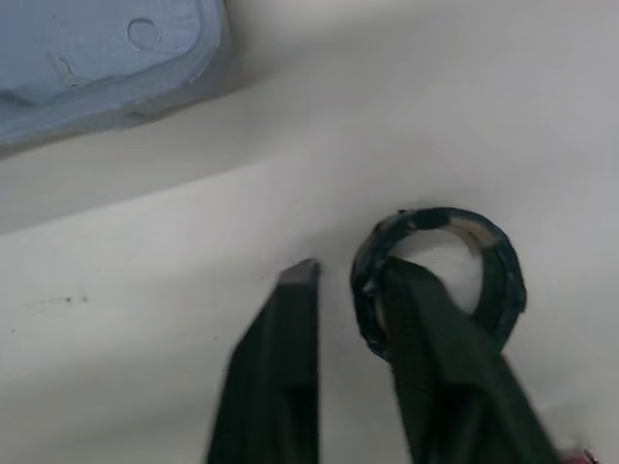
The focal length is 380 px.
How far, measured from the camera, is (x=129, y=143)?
100 mm

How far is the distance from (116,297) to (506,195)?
112mm

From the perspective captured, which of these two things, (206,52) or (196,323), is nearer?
(206,52)

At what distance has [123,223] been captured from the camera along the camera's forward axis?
0.339 ft

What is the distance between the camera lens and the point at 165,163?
100 millimetres

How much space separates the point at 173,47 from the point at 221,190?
0.121ft

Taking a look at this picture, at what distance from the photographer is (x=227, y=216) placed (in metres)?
0.103

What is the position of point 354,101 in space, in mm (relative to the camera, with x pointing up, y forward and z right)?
(34, 100, 12)

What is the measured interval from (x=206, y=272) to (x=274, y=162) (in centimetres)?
3.5

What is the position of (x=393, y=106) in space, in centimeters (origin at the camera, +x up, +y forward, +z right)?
(3.3, 10.1, 2.2)

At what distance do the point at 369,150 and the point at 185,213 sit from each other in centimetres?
5.3

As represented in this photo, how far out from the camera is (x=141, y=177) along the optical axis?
0.329 ft

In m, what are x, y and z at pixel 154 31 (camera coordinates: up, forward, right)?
(0.050, 0.093, -0.039)

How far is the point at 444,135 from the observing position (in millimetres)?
102

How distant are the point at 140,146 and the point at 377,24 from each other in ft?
0.229

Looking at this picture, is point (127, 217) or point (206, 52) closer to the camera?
point (206, 52)

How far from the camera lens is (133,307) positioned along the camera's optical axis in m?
0.106

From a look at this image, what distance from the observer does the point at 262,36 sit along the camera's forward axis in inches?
3.77

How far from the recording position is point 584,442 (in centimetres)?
10.8

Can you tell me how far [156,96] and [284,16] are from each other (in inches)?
1.52

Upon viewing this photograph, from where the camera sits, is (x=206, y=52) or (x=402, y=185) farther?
(x=402, y=185)
